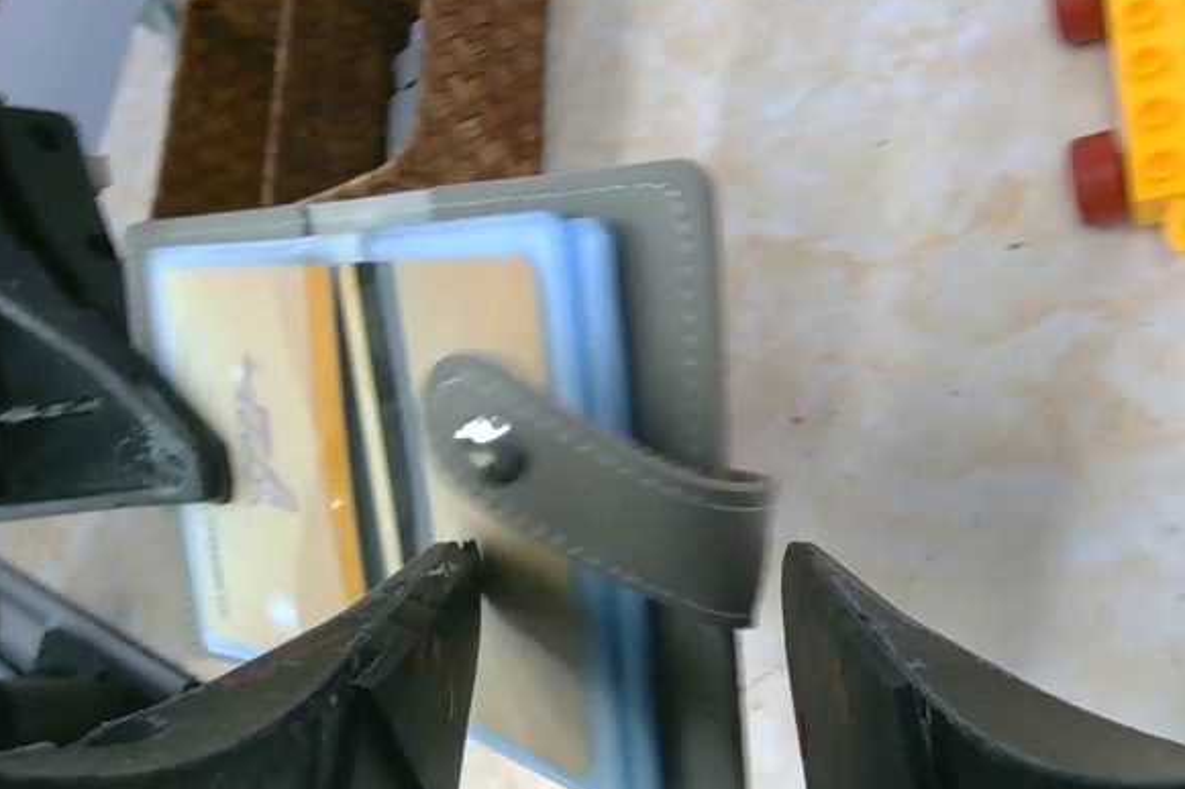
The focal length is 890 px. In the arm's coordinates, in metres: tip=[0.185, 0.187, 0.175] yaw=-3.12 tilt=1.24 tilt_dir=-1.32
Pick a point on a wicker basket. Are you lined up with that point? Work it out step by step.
Wicker basket: pixel (302, 7)
Going straight down, the gripper lands at: (625, 557)
Error right in the picture: about -0.238 m
Error up in the picture: about 0.291 m
Picture right, in the arm's axes = (cos(yaw), sin(yaw)) = (cos(-3.12), sin(-3.12)) = (-1.000, -0.022)
Picture up, in the arm's axes = (-sin(yaw), cos(yaw)) = (0.022, -1.000)
Move = error right * picture right + error up * picture up = -0.238 * (-1.000, -0.022) + 0.291 * (0.022, -1.000) = (0.244, -0.286) m
New position = tip + move = (0.185, 0.187) + (0.244, -0.286) = (0.429, -0.099) m
Distance to move = sqrt(0.244^2 + (-0.286)^2) = 0.376 m
Lined up (within 0.02 m)? 0.376 >= 0.02, so no
